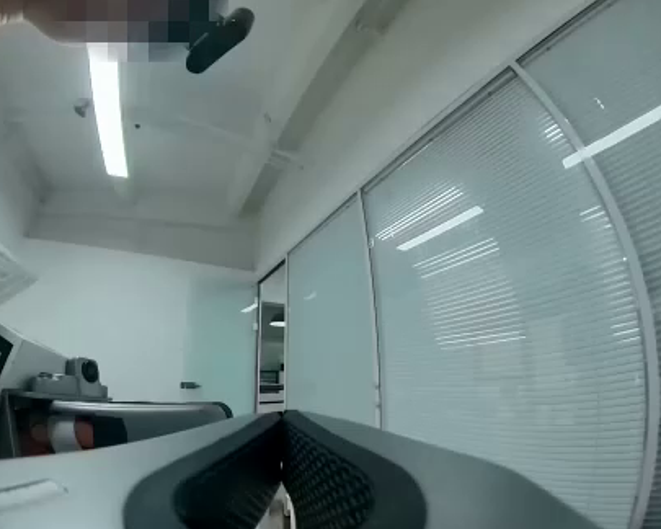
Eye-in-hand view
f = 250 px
- real distance the point at (354,242) to the point at (412,302): 0.59 m.
- measured distance the point at (118,369) to the point at (159,178): 2.37 m.
- the point at (224,186) distance to camera: 2.99 m.
- straight-line distance the point at (397,185) to the point at (330,185): 0.68 m.
- deeper object, the point at (412,302) vs the point at (330,185): The point at (330,185).
- the point at (118,369) z distance from camera: 1.91 m.
- lens-to-point at (159,178) distance: 2.60 m.
